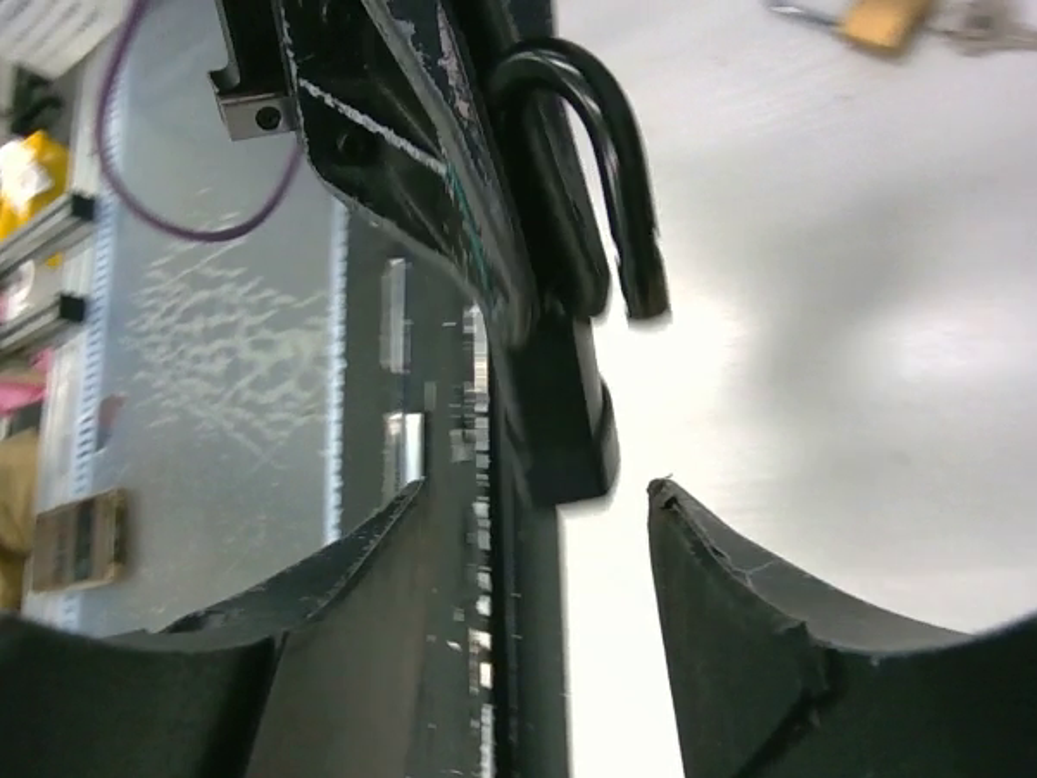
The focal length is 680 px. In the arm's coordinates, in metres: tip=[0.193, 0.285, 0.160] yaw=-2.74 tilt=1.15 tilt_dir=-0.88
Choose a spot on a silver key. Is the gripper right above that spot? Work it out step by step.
Silver key: at (987, 26)
Spot straight below the gripper: (581, 495)
Gap right in the picture ≈ 0.102 m
Gap up in the picture ≈ 0.175 m
Picture right, in the arm's axes = (cos(yaw), sin(yaw)) = (cos(-2.74), sin(-2.74)) = (-0.920, -0.391)
Picture up, in the arm's axes = (-sin(yaw), cos(yaw)) = (0.391, -0.920)
Move = gap right * picture right + gap up * picture up = 0.102 * (-0.920, -0.391) + 0.175 * (0.391, -0.920) = (-0.025, -0.201) m
New position = tip + move = (0.193, 0.285) + (-0.025, -0.201) = (0.168, 0.084) m
Length of the move = sqrt((-0.025)^2 + (-0.201)^2) = 0.203 m
Lined up (within 0.02 m)? 0.203 >= 0.02, so no
